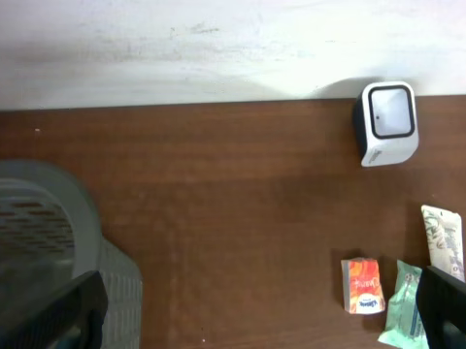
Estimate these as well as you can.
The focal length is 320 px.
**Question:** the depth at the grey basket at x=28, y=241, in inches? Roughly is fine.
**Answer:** 16in

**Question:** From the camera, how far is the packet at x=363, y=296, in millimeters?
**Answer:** 459mm

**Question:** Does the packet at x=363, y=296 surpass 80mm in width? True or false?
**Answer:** false

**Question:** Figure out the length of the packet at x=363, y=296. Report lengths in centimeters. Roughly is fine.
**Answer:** 8cm

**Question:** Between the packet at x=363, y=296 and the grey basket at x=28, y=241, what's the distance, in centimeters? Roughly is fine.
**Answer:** 46cm

